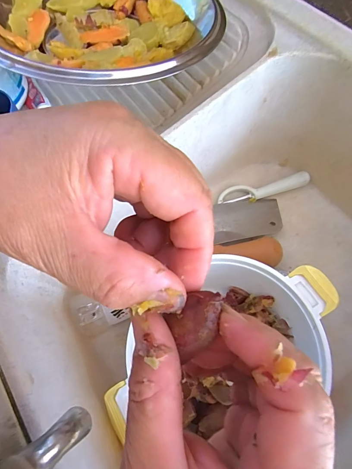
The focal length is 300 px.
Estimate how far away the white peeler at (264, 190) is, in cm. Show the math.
Opposite edges: (217, 198), (310, 178)
Actual span ≈ 15.9 cm
Span in the image = √((310 - 217)² + (198 - 178)²) = 95 px
Depth = focal length · actual span / span in the image = 300 · 15.9 / 95 = 50.2 cm
